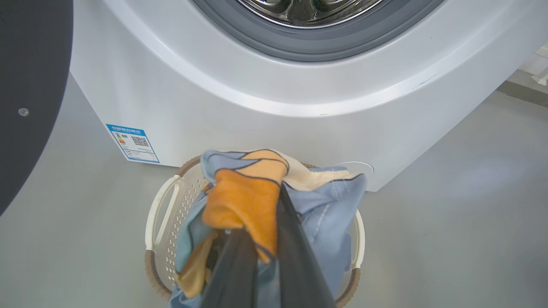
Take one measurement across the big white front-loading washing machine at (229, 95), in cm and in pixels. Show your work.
Real size ≈ 55.8 cm
Edge pixels: (85, 95), (487, 95)
Size in pixels = 487 − 85 = 402 px
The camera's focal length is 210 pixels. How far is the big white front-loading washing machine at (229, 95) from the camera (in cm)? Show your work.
Distance = focal length × real size / size in pixels = 210 × 55.8 / 402 = 29.1 cm
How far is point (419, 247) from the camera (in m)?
0.451
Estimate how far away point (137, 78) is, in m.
0.270
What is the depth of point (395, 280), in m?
0.401
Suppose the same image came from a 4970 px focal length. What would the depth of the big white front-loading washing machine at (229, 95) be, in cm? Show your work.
Distance = focal length × real size / size in pixels = 4970 × 55.8 / 402 = 689.9 cm
